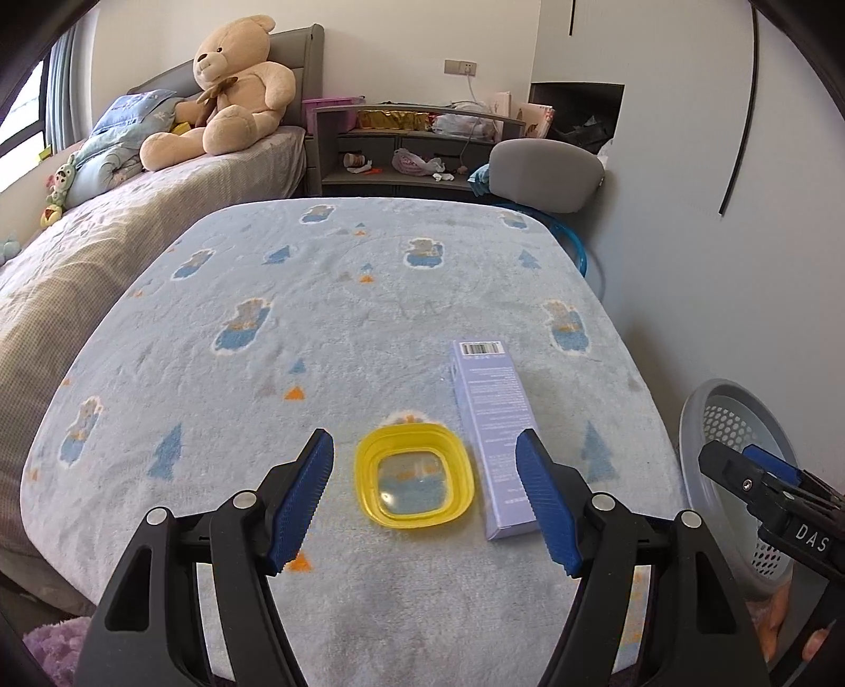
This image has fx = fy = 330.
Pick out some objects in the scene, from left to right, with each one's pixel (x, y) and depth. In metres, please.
- white plastic bag: [404, 161]; 1.145 m
- yellow plastic container: [412, 475]; 0.209 m
- white plastic bag: [464, 126]; 1.253 m
- purple cardboard box: [494, 408]; 0.213 m
- gray chair: [540, 178]; 0.776 m

